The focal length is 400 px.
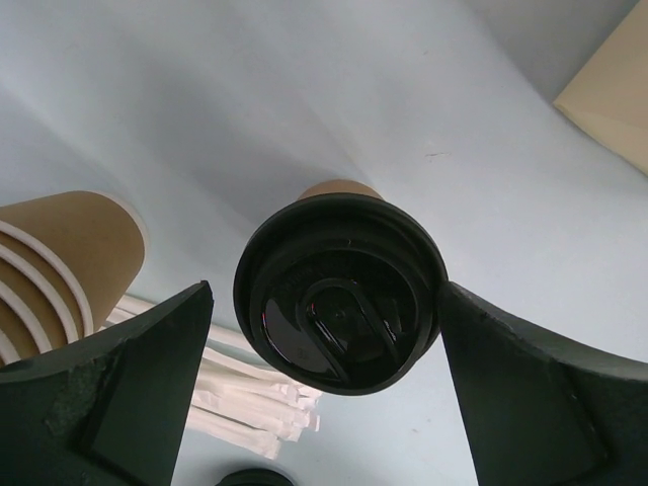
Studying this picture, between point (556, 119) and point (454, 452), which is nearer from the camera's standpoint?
point (556, 119)

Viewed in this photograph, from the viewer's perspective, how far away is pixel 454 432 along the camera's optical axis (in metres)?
0.312

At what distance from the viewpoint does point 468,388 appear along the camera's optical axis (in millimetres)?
119

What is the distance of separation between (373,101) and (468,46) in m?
0.056

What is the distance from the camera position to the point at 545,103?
0.216 m

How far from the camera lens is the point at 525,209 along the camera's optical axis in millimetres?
240

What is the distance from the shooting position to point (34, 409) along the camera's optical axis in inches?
2.38

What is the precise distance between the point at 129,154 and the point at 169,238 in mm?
55

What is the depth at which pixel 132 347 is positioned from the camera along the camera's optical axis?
90mm

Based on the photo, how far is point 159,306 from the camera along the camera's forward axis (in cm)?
11.8

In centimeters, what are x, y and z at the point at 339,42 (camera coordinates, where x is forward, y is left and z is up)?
(20.7, -0.6, 10.7)

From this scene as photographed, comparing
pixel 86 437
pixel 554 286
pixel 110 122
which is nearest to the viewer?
pixel 86 437

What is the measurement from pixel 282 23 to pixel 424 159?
10.6 cm

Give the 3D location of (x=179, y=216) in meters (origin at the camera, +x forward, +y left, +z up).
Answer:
(0.246, 0.092, 0.019)

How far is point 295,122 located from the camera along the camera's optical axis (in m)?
0.223

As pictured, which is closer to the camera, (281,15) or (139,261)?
(281,15)

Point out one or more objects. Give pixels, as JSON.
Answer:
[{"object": "loose black lid", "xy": [253, 478]}]

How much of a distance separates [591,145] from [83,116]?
29.1 centimetres
